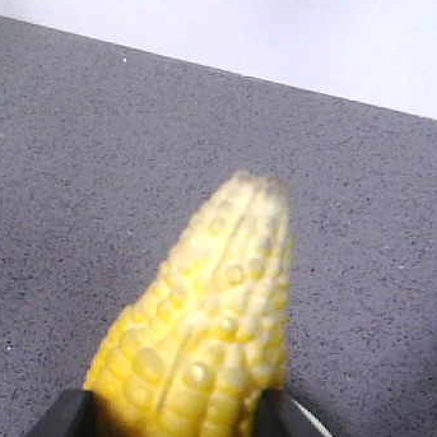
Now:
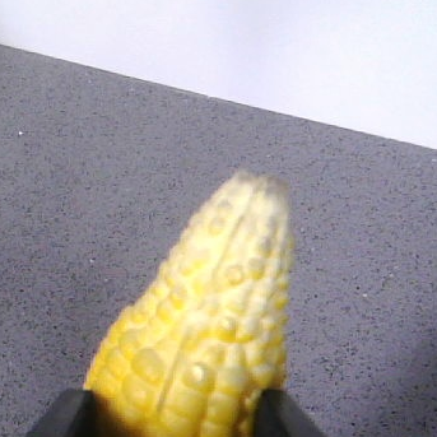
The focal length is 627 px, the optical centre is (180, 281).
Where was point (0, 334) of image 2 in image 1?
[41, 301]
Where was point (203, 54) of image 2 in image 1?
[240, 32]
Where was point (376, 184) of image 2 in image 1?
[411, 160]
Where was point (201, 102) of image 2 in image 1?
[236, 81]
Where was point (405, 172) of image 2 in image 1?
out of view
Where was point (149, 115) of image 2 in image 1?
[184, 93]
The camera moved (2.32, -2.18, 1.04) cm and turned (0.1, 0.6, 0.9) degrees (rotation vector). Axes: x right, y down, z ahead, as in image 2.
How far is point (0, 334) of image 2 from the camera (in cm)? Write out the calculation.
Match in image 1: (41, 301)
Lens distortion: small
Corrected for the turn = (41, 301) rotated by (-0.1, -0.6, -0.9) degrees = (34, 304)
Parallax in x = 34 − 0 = 34 px
Pixels from centre = 34 − 180 = -146 px
Depth = (focal length × move right − pixels from centre × move ahead) ÷ parallax = (627 × 2.32 − (-146) × 1.04) ÷ 34 = (1454.64 − (-151.84)) ÷ 34 = 1606.48 ÷ 34 = 47.2 cm
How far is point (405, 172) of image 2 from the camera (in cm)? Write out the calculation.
Match in image 1: out of view, so can't triangulate
Estimated depth ≈ 50.6 cm
